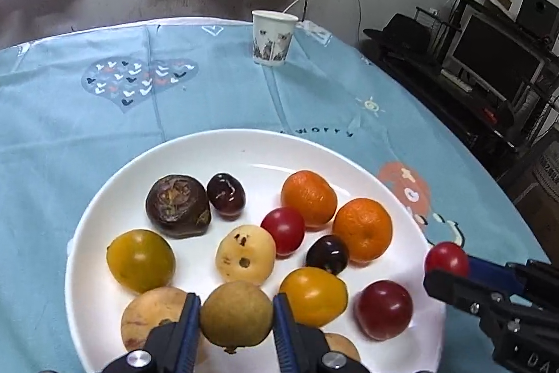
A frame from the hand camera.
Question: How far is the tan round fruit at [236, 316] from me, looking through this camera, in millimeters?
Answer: The camera is 107 mm from the tan round fruit at [236, 316].

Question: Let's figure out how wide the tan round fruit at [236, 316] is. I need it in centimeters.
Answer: I'd say 2.8 cm.

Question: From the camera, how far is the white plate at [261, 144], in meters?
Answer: 0.262 m from the camera.

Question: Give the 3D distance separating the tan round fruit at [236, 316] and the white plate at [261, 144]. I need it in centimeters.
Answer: Around 18.7 cm.

